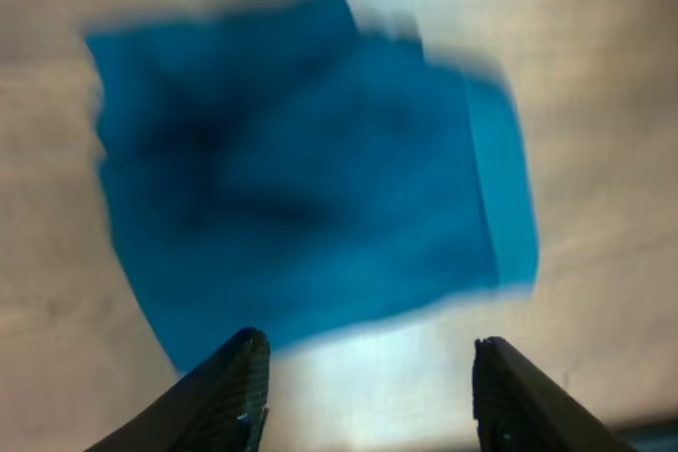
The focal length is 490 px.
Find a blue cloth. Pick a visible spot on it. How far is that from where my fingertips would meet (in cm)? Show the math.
Where the fingertips would meet: at (370, 355), depth ≈ 9.5 cm
Blue cloth: at (315, 174), depth ≈ 32.5 cm
Ahead = object depth - fingertip depth = 32.5 - 9.5 = 23.0 cm
Right of the fingertips ≈ -3.9 cm
Down from the fingertips ≈ -3.9 cm
Distance = √(ahead² + right² + down²) = √(23.0² + (-3.9)² + (-3.9)²) = 23.7 cm
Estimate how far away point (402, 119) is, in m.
0.323
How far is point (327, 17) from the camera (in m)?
0.297
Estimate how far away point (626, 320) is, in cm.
40.4
